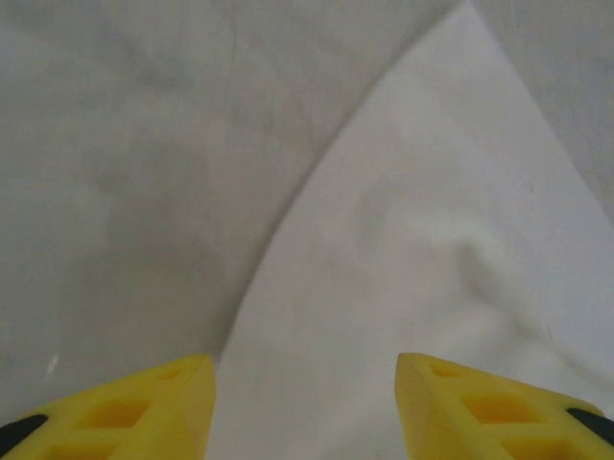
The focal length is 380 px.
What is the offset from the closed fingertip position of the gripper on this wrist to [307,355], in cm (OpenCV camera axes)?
(0.1, 0.9, 4.1)

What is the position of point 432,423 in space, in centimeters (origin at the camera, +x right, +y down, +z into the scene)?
(2.5, 3.6, 7.1)

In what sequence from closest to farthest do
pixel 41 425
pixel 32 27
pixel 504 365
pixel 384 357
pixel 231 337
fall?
pixel 41 425 → pixel 32 27 → pixel 231 337 → pixel 384 357 → pixel 504 365

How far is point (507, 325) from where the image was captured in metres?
0.167

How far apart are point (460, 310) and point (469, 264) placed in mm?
20

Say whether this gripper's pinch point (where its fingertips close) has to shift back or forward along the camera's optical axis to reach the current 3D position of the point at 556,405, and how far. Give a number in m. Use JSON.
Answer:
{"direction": "back", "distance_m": 0.028}

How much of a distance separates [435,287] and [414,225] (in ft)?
0.091

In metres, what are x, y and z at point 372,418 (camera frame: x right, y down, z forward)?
(0.028, 0.074, 0.148)

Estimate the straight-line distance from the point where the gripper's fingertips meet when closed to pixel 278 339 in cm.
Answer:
3.7

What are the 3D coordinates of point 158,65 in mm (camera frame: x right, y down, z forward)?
(-40, -47, 105)

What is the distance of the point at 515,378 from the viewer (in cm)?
17.4

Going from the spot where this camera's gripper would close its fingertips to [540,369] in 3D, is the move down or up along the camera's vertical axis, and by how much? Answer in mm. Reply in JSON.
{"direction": "down", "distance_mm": 31}

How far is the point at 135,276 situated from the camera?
0.110 m

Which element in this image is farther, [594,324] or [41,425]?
[594,324]

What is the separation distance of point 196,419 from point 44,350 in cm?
5.6

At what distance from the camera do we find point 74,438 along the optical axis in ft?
0.191

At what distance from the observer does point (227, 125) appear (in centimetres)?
11.4

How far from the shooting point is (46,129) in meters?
0.098

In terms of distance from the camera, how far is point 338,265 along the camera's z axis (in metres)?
0.133

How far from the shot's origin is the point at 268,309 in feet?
0.414

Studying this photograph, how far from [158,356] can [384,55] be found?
4.87 inches

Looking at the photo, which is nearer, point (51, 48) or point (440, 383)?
point (440, 383)

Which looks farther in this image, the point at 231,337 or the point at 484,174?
the point at 484,174

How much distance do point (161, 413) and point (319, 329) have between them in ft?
0.250

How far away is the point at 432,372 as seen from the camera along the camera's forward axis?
79mm

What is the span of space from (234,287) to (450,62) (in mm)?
113

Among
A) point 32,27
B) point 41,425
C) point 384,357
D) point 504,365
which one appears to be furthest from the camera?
point 504,365
